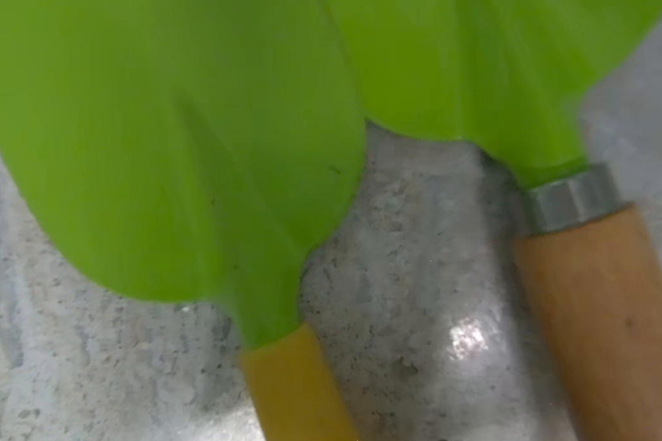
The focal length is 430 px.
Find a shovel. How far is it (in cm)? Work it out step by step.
Position in the image: (154, 52)
Edge pixels: (78, 268), (363, 144)
Size in pixels = √((363 − 78)² + (268 − 144)²) = 311 px
True size ≈ 6.4 cm
Distance = focal length × true size ÷ size in pixels = 430 × 6.4 ÷ 311 = 8.8 cm
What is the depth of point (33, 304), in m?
0.099
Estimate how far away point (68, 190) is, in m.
0.088
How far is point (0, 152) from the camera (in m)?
0.089
